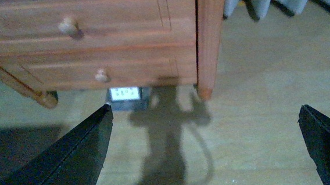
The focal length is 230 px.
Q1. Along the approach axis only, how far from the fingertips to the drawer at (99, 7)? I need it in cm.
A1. Approx. 23.0 centimetres

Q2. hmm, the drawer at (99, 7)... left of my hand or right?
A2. Left

